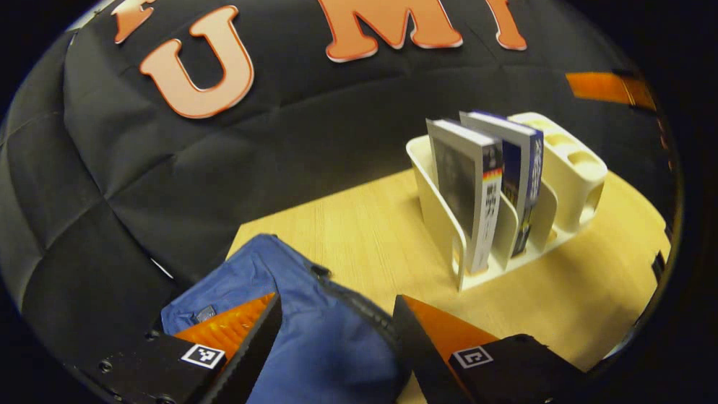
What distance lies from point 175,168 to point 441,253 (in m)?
0.73

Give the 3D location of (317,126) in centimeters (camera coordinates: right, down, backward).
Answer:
(-10.1, -22.0, -55.0)

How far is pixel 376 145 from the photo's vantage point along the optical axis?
2.032 ft

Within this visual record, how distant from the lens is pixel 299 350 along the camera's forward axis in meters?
0.23

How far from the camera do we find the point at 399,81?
1.633 feet

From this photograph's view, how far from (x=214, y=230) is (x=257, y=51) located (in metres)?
0.63

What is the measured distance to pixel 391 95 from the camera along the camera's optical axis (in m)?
0.52

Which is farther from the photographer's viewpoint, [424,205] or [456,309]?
[424,205]

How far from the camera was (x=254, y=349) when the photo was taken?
0.08 metres

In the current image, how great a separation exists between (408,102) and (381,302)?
0.53 metres

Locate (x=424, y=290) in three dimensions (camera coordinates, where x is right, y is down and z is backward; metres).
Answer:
(0.114, 0.168, -0.354)

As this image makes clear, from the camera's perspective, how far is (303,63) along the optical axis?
1.383 ft

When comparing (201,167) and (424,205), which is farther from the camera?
(201,167)

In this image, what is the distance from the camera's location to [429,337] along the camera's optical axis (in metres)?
0.09

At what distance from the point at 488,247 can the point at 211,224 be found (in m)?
0.77

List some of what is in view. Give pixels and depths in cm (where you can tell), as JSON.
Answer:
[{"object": "blue schoolbag", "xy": [311, 360], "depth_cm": 21.9}, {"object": "cream bookshelf", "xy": [564, 187]}, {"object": "wooden table", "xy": [369, 230], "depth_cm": 53.2}]

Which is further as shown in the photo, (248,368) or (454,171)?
(454,171)

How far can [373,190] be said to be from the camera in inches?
26.21
